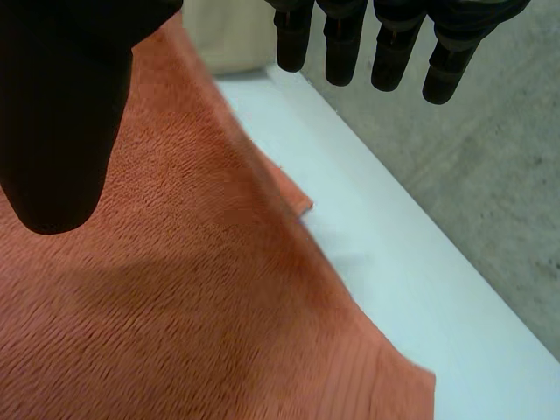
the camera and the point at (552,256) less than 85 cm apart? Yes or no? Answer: Yes.
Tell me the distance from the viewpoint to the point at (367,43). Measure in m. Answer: 0.593 m.
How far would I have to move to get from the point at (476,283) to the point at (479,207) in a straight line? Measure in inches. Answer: 4.5 in.
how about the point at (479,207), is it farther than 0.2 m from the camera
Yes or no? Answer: Yes.
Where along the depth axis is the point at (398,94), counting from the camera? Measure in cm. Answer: 56.8 cm.
